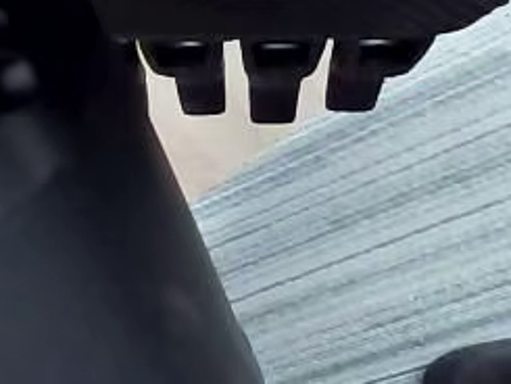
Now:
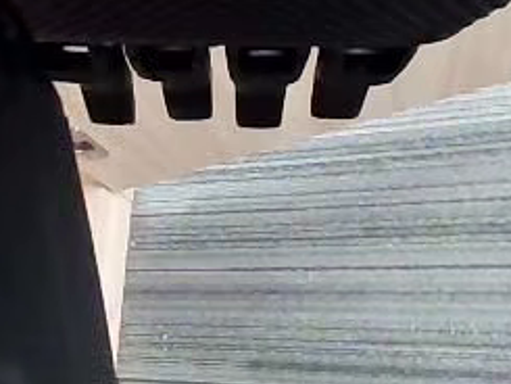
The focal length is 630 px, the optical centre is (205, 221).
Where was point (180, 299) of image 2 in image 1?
hidden
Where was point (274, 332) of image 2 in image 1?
[285, 351]
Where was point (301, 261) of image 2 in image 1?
[286, 274]
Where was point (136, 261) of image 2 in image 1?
hidden
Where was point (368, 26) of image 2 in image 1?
on the gripper
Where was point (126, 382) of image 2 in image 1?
out of view
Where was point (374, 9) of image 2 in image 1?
on the gripper
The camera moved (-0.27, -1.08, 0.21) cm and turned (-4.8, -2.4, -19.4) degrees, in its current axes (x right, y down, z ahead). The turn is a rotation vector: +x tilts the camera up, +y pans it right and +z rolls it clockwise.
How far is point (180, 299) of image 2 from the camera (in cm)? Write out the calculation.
Match in image 1: hidden, so can't triangulate
Estimated depth ~ 67.2 cm
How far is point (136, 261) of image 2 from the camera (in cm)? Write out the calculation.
Match in image 1: hidden, so can't triangulate
Estimated depth ~ 70.2 cm
